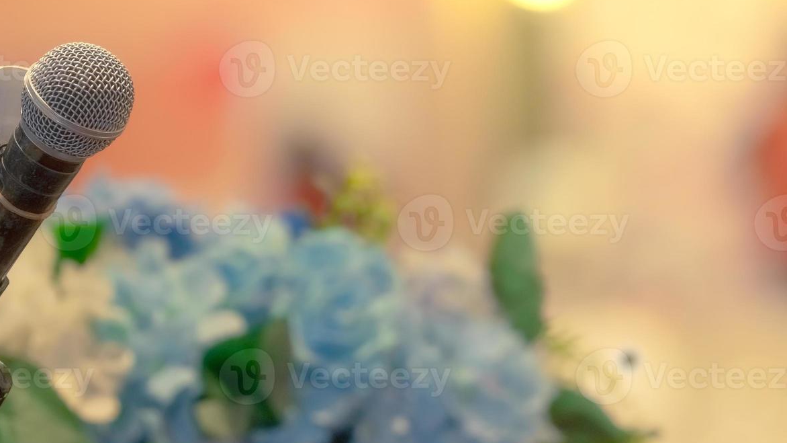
The microphone mesh head is how far from the camera? A rough figure will do. 41 cm
Now determine: the spot at pixel column 546, row 12 or the green leaf at column 29, row 433, which is farther from the camera? the spot at pixel column 546, row 12
What's the straight distance from the microphone mesh head at column 76, row 99 over to the green leaf at column 29, row 433? A rough figure will do. 38 cm
Depth to the spot at pixel column 269, row 176, please. A rough figure will do. 97 cm
Is the spot at pixel column 35, row 382 less than 56 cm out from the lens? no
Find the distance between the spot at pixel column 630, row 320 and the spot at pixel column 35, row 382. A rough figure will do. 63 cm
How much is the distance from the spot at pixel column 269, row 176 to the spot at pixel column 546, row 12? A rough figure will do. 35 cm
